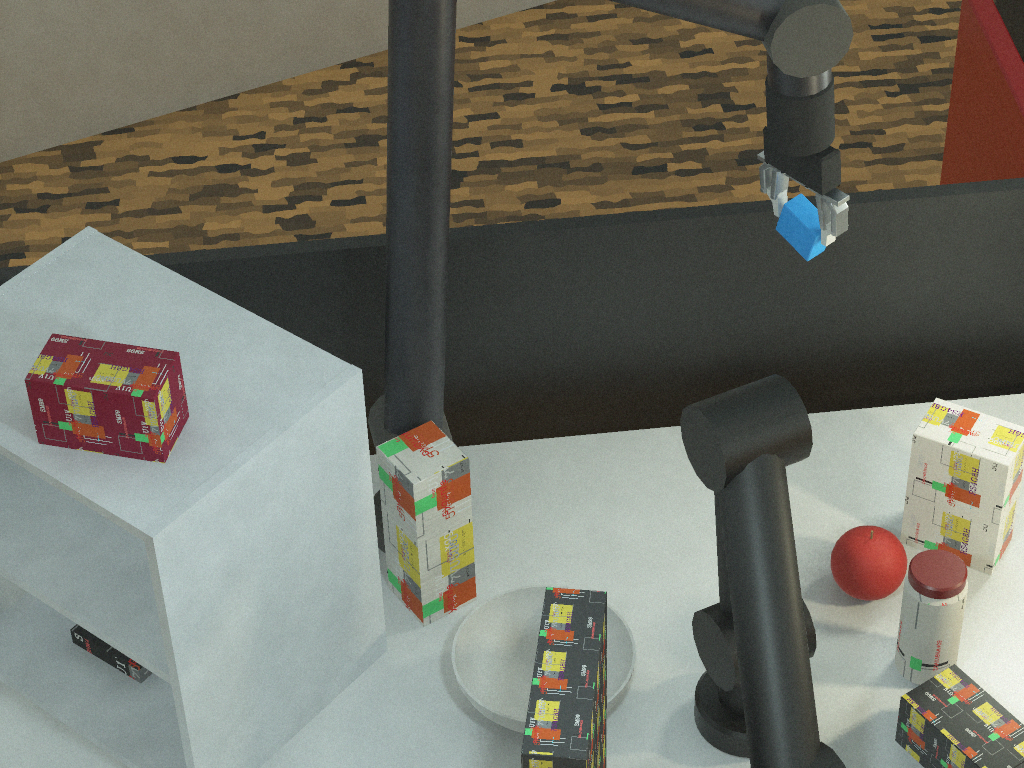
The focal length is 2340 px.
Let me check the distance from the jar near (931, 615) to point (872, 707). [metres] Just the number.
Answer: 0.12
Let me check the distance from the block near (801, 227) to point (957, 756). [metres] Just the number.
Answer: 0.54
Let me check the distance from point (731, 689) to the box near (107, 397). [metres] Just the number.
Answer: 0.65
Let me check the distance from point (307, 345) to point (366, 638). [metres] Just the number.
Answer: 0.34
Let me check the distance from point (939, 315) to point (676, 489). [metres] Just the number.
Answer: 0.37
